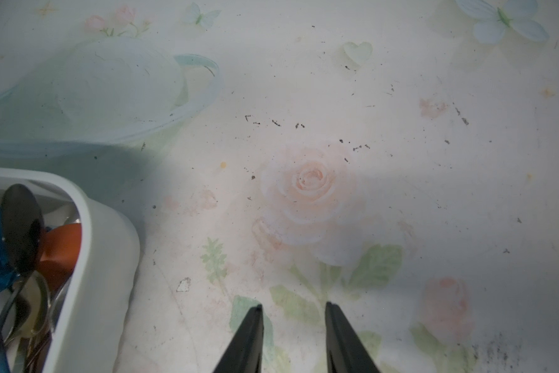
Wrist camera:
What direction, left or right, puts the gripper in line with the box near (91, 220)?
Left

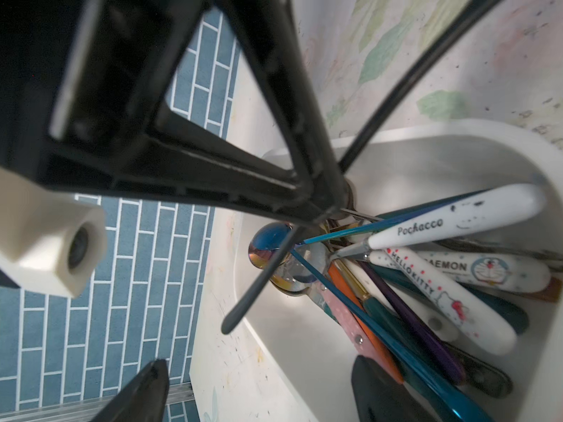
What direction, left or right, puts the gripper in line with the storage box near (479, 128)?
Right

